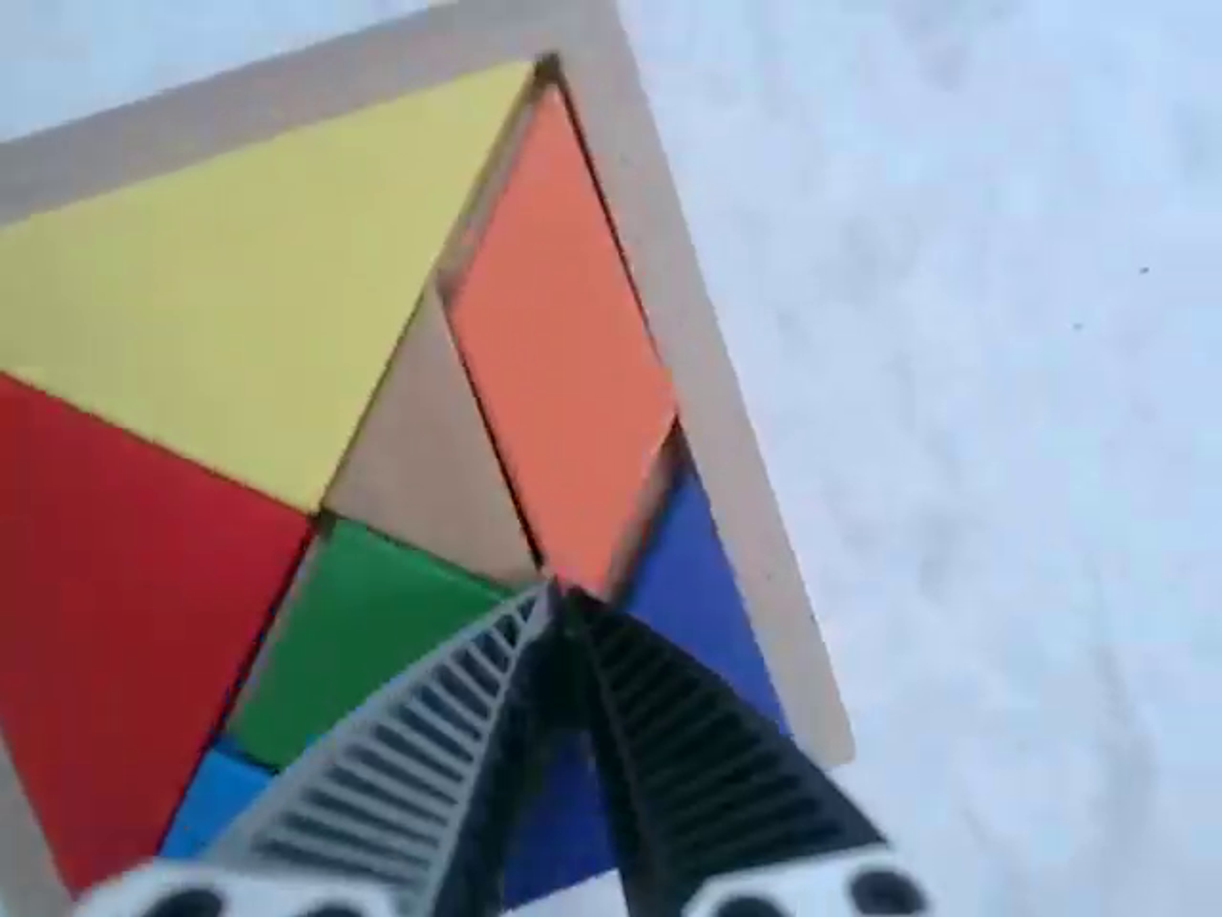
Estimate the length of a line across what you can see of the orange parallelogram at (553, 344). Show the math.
Physical size ≈ 2.5 cm
Edges: (469, 376), (639, 313)
Size in the image = √((639 - 469)² + (376 - 313)²) = 181 px
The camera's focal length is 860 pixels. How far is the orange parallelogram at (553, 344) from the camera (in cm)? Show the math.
Depth = focal length × physical size / size in the image = 860 × 2.5 / 181 = 11.9 cm
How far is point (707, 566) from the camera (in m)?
0.13
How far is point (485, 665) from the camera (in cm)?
10.3
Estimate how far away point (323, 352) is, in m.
0.12
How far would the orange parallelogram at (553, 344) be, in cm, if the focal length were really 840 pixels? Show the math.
Depth = focal length × physical size / size in the image = 840 × 2.5 / 181 = 11.6 cm
